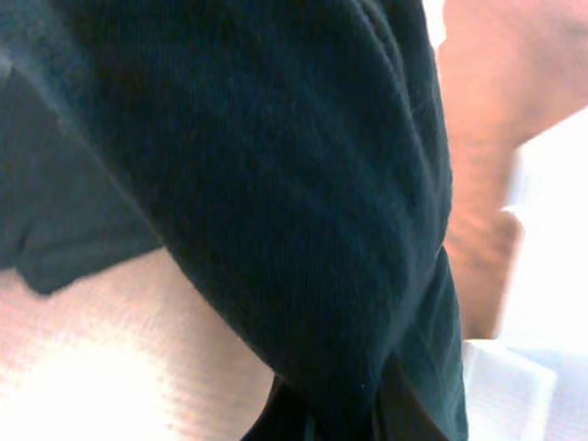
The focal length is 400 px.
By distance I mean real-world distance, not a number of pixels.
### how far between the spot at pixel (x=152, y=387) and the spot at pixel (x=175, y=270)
6.3 centimeters

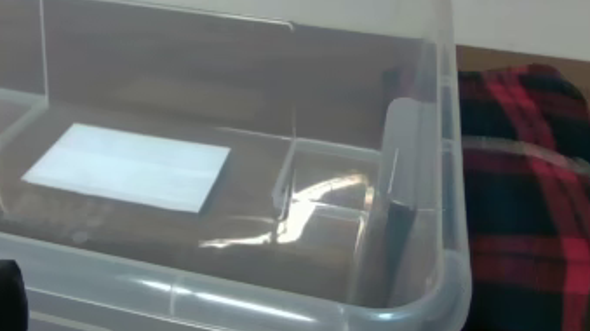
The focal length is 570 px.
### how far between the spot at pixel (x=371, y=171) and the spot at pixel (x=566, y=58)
32.0 centimeters

